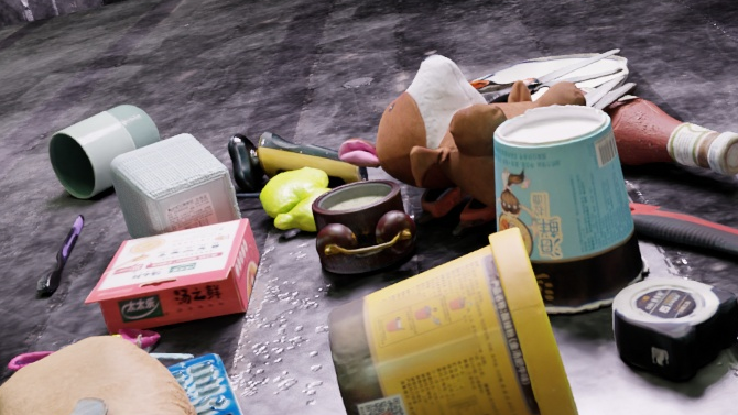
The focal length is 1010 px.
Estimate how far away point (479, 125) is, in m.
0.86
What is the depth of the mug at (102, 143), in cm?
118.1
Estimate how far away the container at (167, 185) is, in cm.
93.4
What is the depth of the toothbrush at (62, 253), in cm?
98.8
